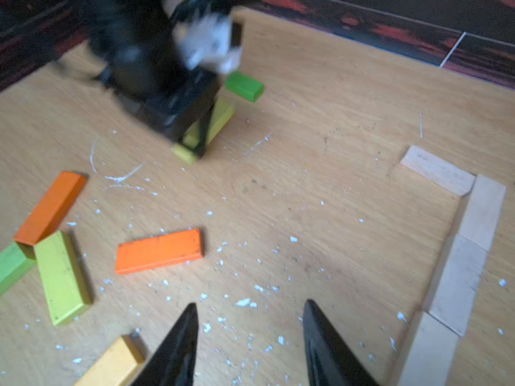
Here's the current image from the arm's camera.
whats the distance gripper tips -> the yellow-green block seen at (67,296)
approximately 21.6 centimetres
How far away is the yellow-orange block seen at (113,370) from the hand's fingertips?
approximately 17.0 centimetres
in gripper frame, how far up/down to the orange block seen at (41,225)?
down: 6.0 centimetres
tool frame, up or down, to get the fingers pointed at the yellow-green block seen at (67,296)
down
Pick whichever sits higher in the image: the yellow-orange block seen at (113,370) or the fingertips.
the fingertips
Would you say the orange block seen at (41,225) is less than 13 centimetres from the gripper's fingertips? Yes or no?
no
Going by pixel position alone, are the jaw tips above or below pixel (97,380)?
above
